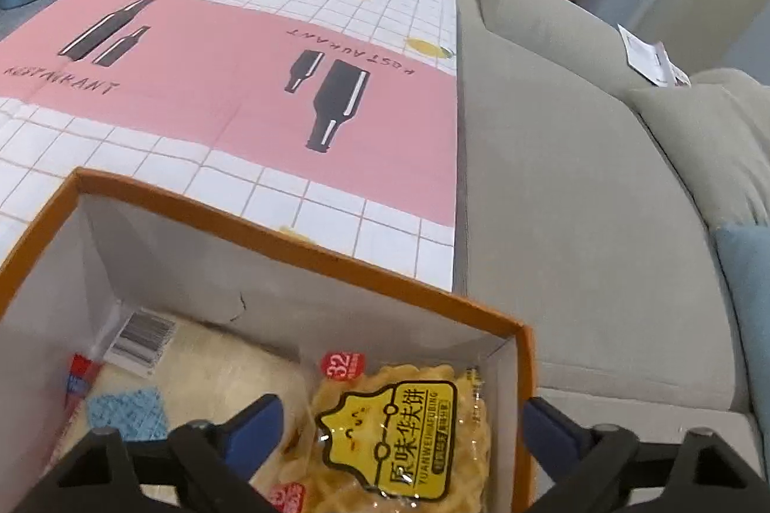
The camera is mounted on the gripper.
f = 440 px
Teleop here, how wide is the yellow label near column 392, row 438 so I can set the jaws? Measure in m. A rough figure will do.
Close to 0.05 meters.

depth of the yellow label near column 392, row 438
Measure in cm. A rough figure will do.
Roughly 16 centimeters from the viewpoint.

